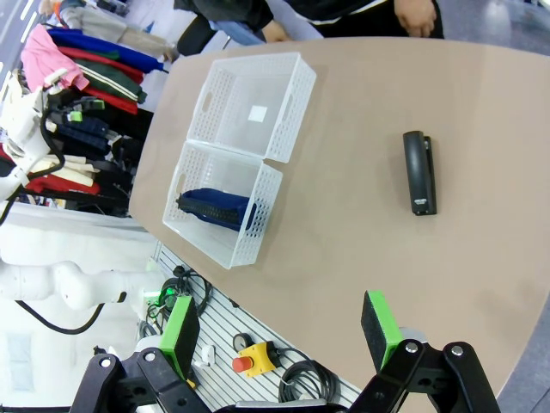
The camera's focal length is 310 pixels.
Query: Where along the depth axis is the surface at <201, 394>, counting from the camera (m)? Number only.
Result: 0.896
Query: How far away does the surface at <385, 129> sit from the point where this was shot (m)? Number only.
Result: 0.481
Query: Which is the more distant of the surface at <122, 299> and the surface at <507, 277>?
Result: surface at <122, 299>
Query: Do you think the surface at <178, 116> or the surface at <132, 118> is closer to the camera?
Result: surface at <178, 116>
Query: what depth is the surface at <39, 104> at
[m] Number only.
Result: 0.651
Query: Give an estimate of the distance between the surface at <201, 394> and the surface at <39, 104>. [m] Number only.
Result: 1.017
